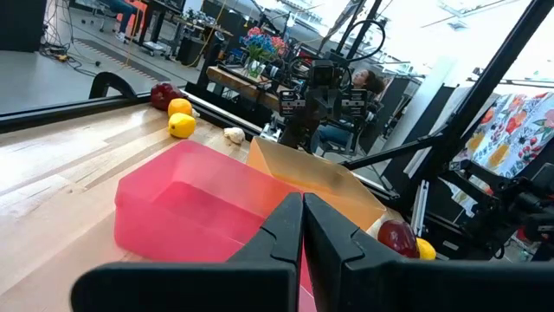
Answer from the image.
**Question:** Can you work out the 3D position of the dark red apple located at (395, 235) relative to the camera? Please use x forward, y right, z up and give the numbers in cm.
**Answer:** 49.9, 20.8, -13.7

